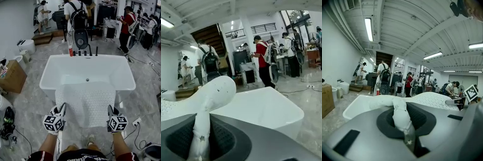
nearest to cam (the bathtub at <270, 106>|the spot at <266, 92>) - the bathtub at <270, 106>
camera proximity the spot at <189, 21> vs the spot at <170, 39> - the spot at <189, 21>
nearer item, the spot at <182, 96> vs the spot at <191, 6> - the spot at <191, 6>
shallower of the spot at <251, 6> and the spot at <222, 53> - the spot at <251, 6>
